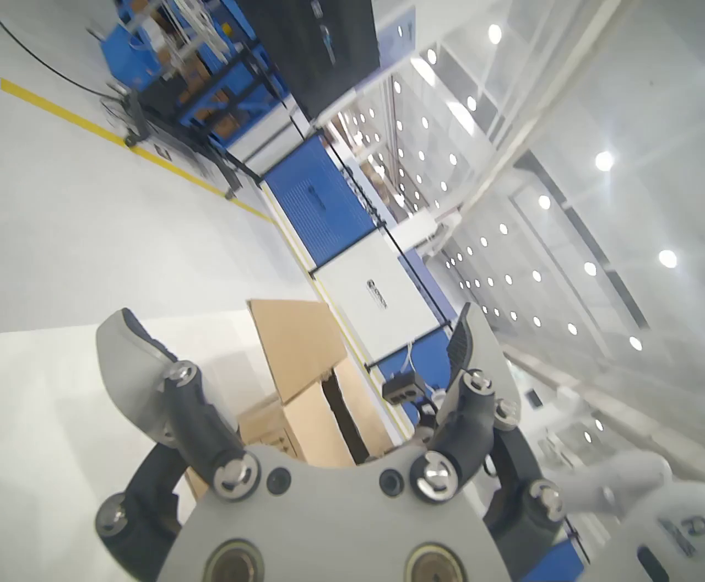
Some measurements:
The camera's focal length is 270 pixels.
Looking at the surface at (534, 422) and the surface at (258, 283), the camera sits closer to the surface at (258, 283).
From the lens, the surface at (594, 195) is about 4.0 metres away.
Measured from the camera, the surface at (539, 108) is 3.5 metres away.
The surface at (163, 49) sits 1.8 metres from the camera.
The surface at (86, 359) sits 0.3 metres from the camera.
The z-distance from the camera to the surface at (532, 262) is 5.8 metres.
